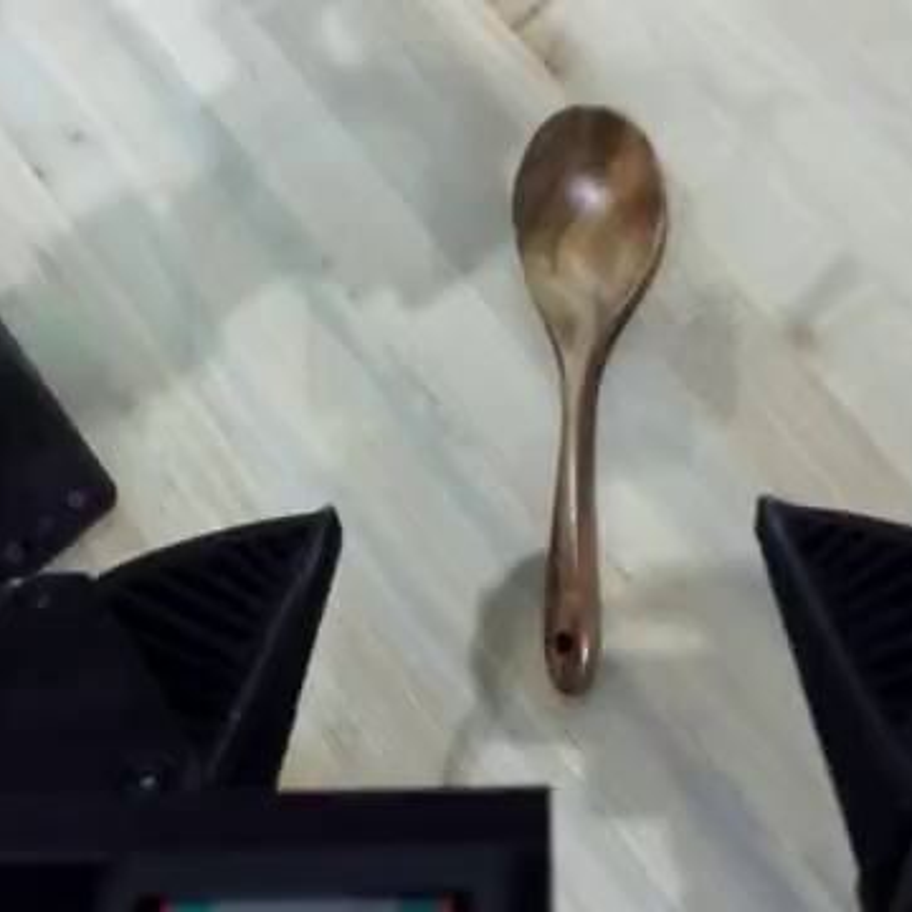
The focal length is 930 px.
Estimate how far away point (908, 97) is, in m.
0.408
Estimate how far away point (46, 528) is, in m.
0.446
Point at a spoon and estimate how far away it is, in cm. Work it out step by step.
Position in the image: (589, 191)
Edge pixels: (589, 107), (589, 687)
Apparent size = 687 - 107 = 580 px
Physical size ~ 25.4 cm
Distance = focal length * physical size / apparent size = 930 * 25.4 / 580 = 40.7 cm
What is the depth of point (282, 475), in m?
0.441
